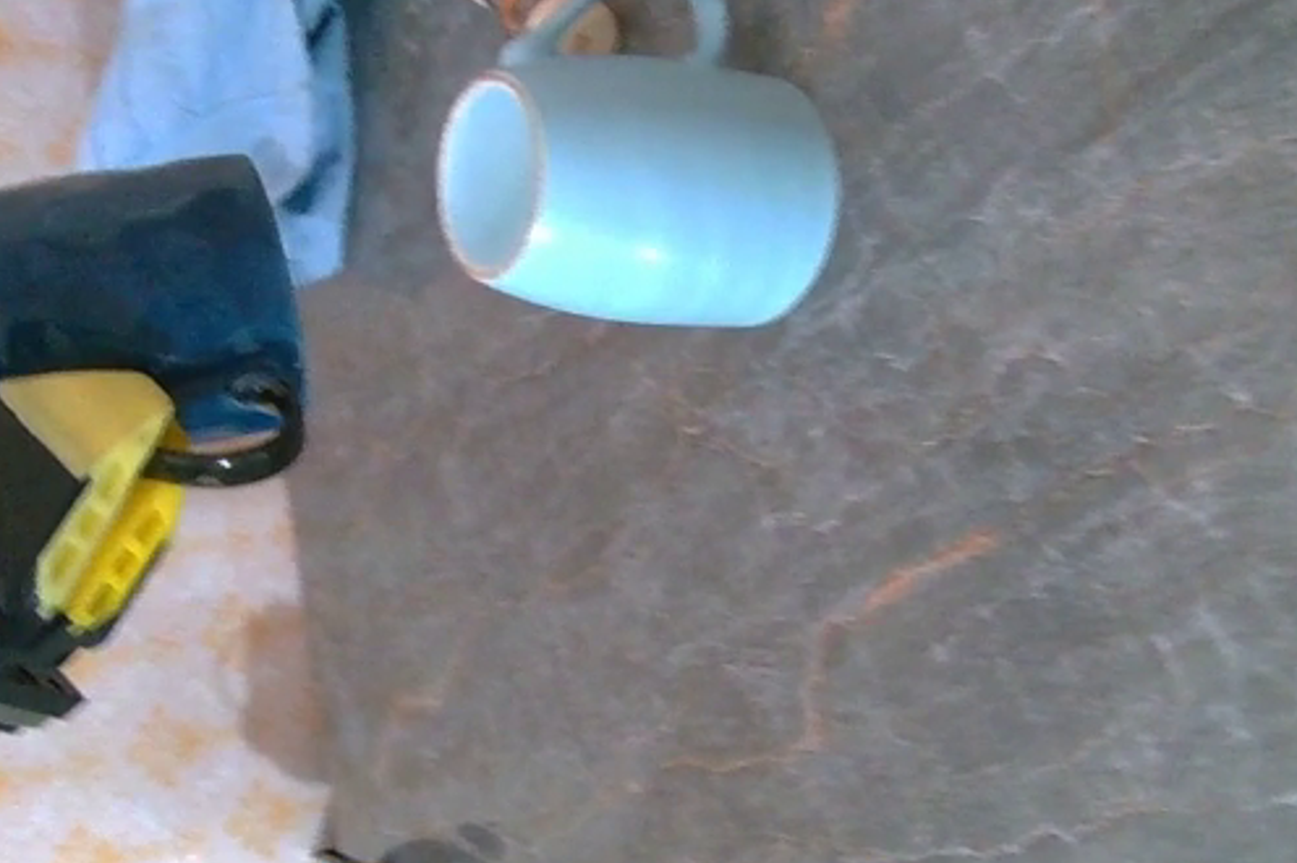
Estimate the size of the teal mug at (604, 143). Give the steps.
Actual size ≈ 11.1 cm
Opposite edges: (522, 36), (746, 326)
Size in pixels = sqrt((746 - 522)^2 + (326 - 36)^2) = 366 px
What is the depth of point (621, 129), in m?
0.279
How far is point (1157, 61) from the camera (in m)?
0.243
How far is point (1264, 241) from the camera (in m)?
0.229
